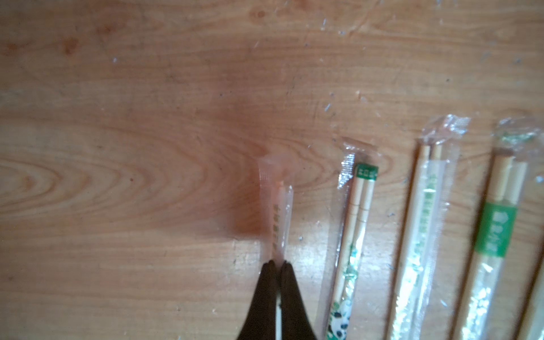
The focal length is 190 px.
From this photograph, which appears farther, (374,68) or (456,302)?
(456,302)

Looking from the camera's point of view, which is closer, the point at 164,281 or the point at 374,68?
the point at 374,68

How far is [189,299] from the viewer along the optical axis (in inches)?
4.68

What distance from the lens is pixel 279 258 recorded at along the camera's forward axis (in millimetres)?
110

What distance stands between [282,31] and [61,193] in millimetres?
150

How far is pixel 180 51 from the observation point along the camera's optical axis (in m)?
0.095

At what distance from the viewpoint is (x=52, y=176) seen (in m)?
0.108

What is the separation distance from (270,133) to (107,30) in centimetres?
9.4

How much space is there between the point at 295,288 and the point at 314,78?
3.51 inches

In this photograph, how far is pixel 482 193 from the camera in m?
0.102

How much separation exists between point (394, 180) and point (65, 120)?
180 millimetres

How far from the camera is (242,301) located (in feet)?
0.387

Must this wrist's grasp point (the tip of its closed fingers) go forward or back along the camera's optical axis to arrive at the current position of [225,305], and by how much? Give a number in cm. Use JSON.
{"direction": "forward", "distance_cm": 2.4}

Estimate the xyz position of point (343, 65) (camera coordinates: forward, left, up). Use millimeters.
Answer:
(93, -34, 46)

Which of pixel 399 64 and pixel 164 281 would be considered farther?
pixel 164 281

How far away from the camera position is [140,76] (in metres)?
0.097

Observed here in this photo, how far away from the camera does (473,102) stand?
9.4 centimetres

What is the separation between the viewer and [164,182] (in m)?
0.107

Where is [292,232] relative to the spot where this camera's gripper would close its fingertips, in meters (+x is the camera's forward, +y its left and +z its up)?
(0.014, -0.010, 0.014)

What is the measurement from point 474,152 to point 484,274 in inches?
2.59

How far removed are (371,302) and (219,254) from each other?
96 millimetres

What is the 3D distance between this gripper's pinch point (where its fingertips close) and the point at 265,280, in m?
0.016

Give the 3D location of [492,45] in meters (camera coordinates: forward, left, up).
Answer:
(0.090, -0.103, 0.053)

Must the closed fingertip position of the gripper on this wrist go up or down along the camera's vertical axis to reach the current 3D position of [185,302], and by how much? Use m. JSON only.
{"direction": "down", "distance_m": 0.030}

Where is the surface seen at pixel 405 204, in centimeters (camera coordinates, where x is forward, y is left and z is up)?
(10.4, -7.2, -2.0)
